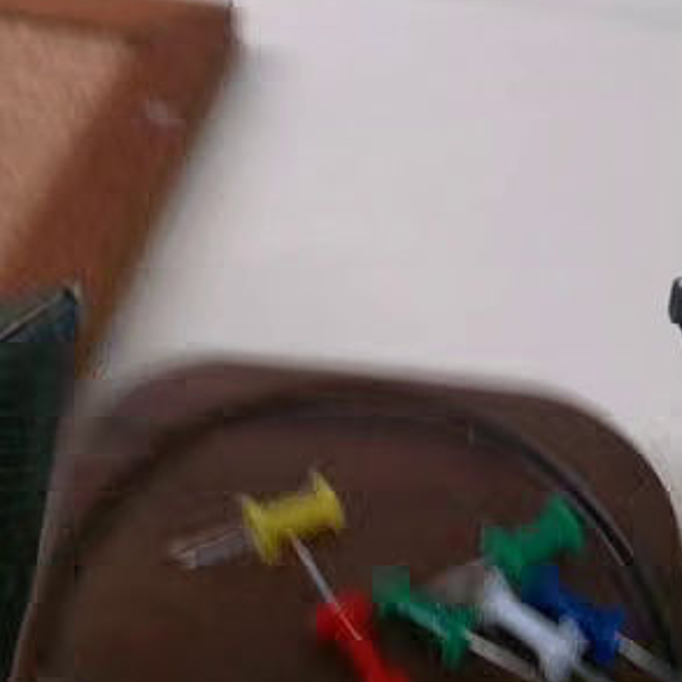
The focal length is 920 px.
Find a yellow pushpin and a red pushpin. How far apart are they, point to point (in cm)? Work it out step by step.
Yellow pushpin: at (310, 510), depth ≈ 14.1 cm
Red pushpin: at (341, 624), depth ≈ 13.2 cm
Gap in the image plane ≈ 1.5 cm
Depth gap = 14.1 - 13.2 = 0.9 cm
Straight-line distance = √(gap in the image plane² + depth gap²) = √(1.5² + 0.9²) = 1.7 cm
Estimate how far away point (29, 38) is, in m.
0.207
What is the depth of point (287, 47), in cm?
21.9
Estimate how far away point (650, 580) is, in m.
0.137
